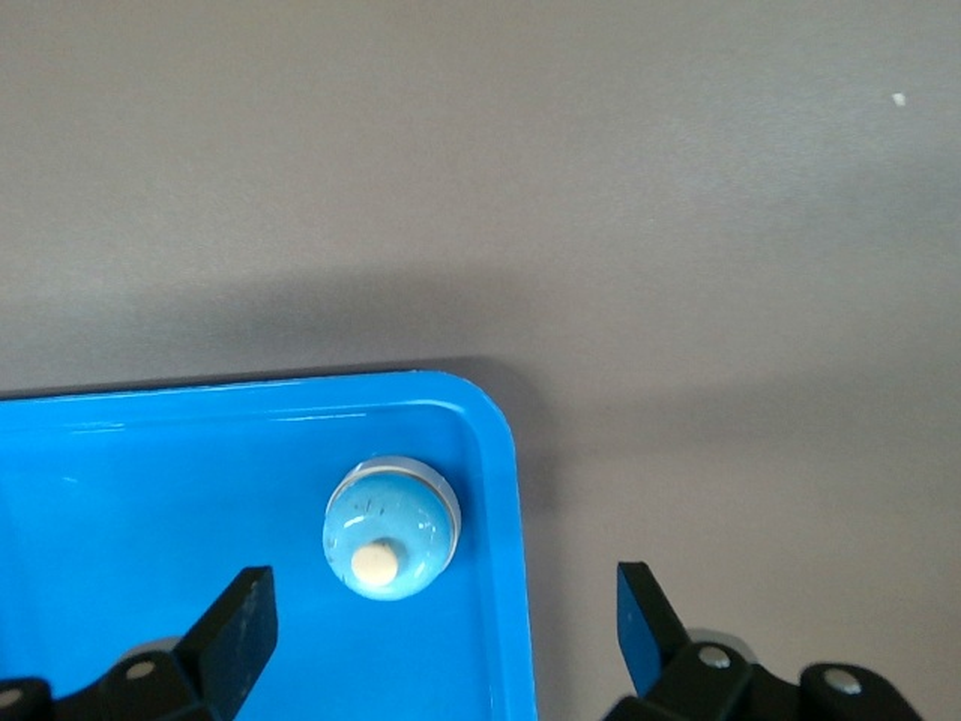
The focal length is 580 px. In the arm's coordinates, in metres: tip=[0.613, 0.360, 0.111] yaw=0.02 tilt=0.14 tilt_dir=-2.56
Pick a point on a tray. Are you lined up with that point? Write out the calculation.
Tray: pixel (141, 496)
Going straight down, the gripper lands at: (480, 466)
Gap right in the image ~ -0.178 m
Gap up in the image ~ -0.031 m
Image right, in the arm's axes = (cos(yaw), sin(yaw)) = (cos(0.02), sin(0.02)) = (1.000, 0.020)
Image up, in the arm's axes = (-sin(yaw), cos(yaw)) = (-0.020, 1.000)
Move = gap right * image right + gap up * image up = -0.178 * (1.000, 0.020) + (-0.031) * (-0.020, 1.000) = (-0.177, -0.035) m
Goal = tip + move = (0.613, 0.360) + (-0.177, -0.035) = (0.436, 0.325) m
Length of the move = sqrt((-0.177)**2 + (-0.035)**2) = 0.180 m
Lined up (within 0.02 m)? 0.180 >= 0.02, so no
